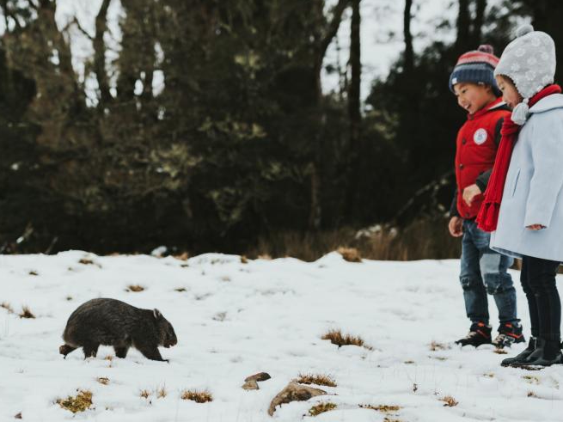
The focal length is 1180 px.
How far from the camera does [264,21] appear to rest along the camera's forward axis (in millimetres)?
24548

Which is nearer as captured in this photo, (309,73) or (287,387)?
(287,387)

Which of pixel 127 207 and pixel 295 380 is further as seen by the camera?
pixel 127 207

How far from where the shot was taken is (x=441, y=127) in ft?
90.5

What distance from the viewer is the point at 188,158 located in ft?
74.5

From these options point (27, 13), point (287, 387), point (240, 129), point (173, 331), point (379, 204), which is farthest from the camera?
point (27, 13)

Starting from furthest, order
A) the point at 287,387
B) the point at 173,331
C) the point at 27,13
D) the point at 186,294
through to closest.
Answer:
the point at 27,13 > the point at 186,294 > the point at 173,331 > the point at 287,387

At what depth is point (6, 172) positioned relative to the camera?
88.1ft

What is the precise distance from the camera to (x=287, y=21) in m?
24.7

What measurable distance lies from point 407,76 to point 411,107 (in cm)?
77

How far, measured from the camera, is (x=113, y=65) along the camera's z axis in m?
23.8

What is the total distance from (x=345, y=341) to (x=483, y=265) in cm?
120

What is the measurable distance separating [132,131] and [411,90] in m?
8.22

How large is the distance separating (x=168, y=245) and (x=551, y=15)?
369 inches

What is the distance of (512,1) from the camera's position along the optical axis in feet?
87.0

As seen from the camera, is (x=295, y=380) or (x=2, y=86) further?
(x=2, y=86)

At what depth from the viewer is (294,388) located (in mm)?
5707

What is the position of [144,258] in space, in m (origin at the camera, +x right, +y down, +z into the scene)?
(-1.76, 0.61, 15.27)

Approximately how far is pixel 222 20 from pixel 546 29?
6908 millimetres

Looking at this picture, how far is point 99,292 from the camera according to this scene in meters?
11.7

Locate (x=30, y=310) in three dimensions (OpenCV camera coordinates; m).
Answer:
(-2.12, 0.84, 10.01)

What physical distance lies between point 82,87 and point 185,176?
2.99 m

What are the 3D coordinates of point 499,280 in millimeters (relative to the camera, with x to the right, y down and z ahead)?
(1581, 504, 8557)
